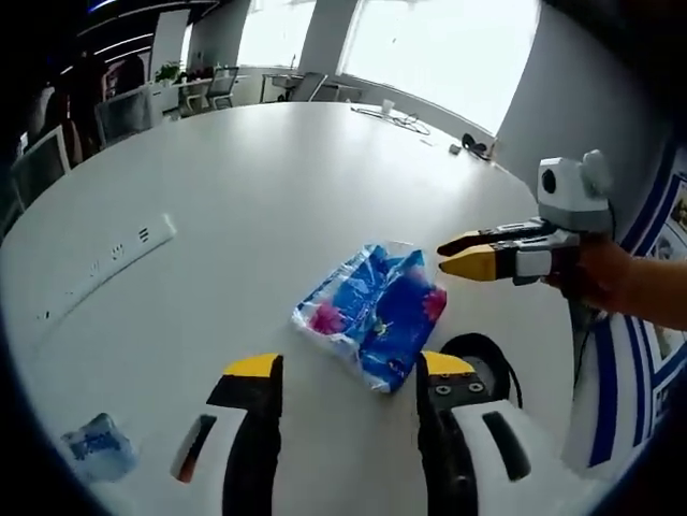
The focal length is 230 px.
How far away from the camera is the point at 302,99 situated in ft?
3.341

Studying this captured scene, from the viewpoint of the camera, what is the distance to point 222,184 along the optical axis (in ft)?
0.950

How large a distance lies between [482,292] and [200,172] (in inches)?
18.52

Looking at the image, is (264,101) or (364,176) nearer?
(364,176)

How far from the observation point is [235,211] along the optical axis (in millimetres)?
256

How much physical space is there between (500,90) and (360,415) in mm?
2238

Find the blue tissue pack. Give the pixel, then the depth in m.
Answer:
(373, 312), 0.163 m

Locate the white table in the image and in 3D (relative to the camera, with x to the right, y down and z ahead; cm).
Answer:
[268, 182], at (-12.4, -11.3, 31.8)

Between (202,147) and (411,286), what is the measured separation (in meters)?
0.475

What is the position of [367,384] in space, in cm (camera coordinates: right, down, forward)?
(1.4, 10.2, 16.0)

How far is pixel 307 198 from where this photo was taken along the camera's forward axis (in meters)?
0.310

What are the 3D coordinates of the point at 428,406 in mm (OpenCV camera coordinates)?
(30, 58, 70)

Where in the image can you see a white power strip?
(106, 257)

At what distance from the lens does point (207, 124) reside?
475 mm

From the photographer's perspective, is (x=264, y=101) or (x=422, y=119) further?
(x=264, y=101)

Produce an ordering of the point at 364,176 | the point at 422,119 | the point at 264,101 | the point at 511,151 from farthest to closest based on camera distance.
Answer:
1. the point at 264,101
2. the point at 422,119
3. the point at 511,151
4. the point at 364,176

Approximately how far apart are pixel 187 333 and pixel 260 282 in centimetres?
8.5

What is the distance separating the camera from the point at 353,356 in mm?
147

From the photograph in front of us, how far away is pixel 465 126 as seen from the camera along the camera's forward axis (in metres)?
1.559

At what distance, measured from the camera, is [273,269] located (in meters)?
0.214
